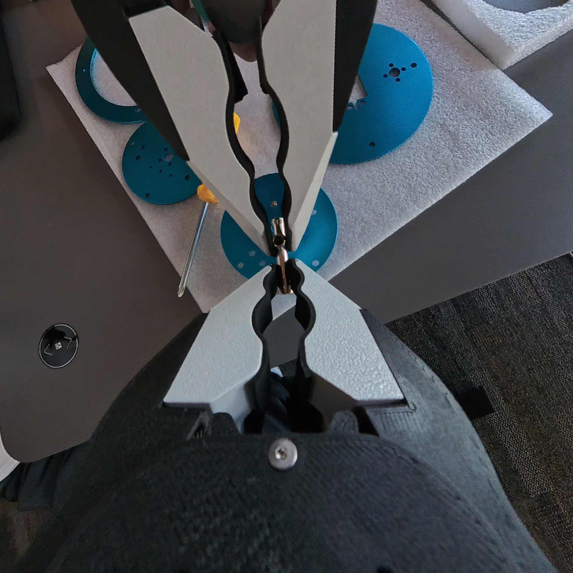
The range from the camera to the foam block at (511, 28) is 167 mm.
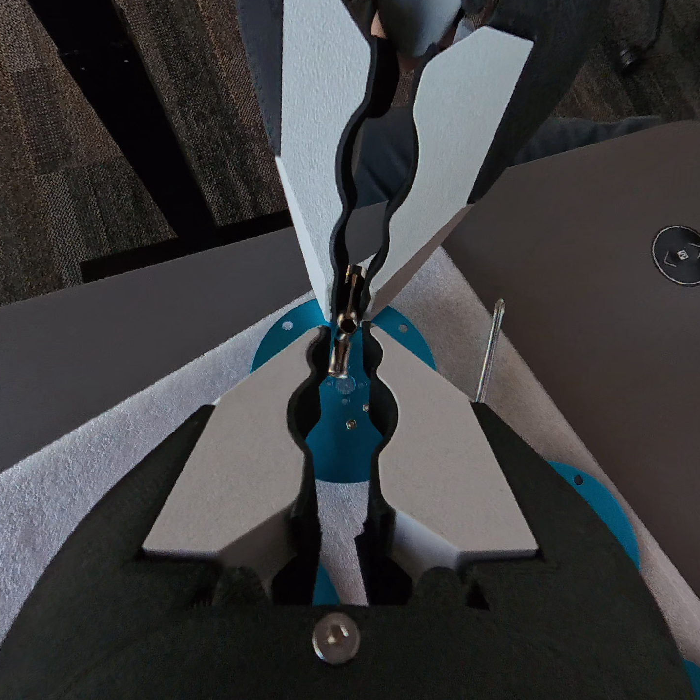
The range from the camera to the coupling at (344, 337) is 146 mm.
